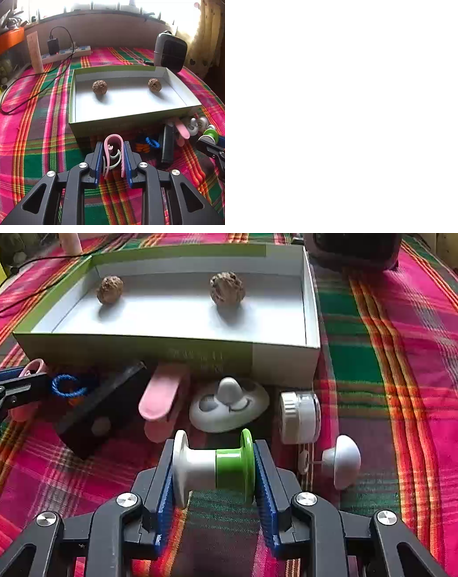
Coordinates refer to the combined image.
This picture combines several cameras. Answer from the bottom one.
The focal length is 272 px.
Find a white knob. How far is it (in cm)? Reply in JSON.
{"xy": [343, 458], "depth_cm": 11.0}
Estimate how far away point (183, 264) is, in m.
0.268
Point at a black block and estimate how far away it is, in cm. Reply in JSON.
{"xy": [102, 412], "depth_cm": 14.5}
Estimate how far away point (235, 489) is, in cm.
10.1
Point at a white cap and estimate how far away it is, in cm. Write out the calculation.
Position in the image: (296, 416)
Edge pixels: (299, 390), (301, 444)
Apparent size = sqrt((301 - 299)^2 + (444 - 390)^2) = 54 px
Actual size ≈ 2.7 cm
Distance from the camera = focal length * actual size / apparent size = 272 * 2.7 / 54 = 13.6 cm
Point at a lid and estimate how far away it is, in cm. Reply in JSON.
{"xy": [214, 352], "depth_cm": 15.5}
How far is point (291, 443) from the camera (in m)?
0.126
